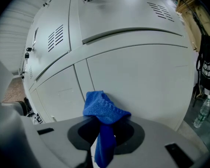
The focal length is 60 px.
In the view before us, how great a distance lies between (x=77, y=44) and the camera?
9.5cm

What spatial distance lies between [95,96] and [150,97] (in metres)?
0.11

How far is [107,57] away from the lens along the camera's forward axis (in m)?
0.09

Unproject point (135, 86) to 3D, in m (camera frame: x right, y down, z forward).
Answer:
(0.055, 0.004, 0.091)

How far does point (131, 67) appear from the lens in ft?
0.28

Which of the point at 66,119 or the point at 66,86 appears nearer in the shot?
the point at 66,86

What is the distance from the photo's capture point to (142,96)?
9.2 cm

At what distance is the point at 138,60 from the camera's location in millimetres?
82

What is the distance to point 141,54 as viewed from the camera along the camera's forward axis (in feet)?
0.26

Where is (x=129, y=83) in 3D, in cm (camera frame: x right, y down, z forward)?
(4.2, -0.1, 9.3)

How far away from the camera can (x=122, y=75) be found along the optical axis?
9.2cm

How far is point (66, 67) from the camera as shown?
0.11 m

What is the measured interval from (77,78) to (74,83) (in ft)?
0.05

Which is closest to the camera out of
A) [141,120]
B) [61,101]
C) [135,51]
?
[141,120]

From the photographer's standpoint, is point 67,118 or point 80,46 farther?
point 67,118

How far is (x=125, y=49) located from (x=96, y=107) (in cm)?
10.8

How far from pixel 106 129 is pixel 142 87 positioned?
96 millimetres
